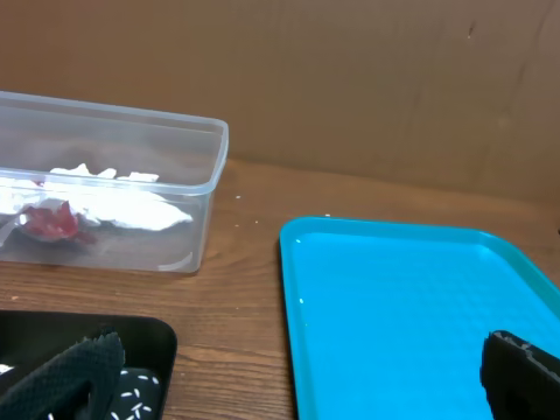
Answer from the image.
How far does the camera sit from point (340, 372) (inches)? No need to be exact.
11 in
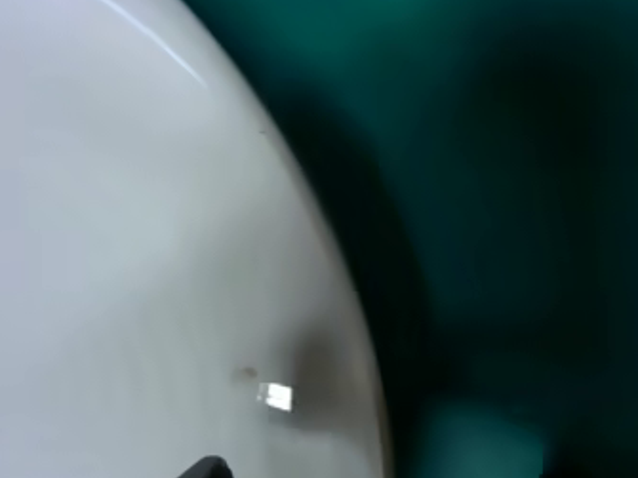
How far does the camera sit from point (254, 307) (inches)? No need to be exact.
4 in
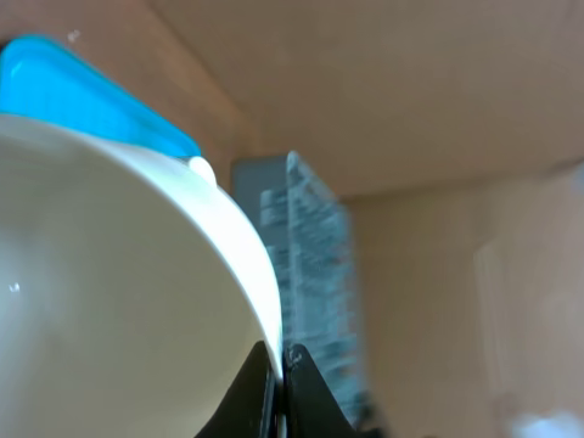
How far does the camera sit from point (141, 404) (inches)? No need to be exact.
5 in
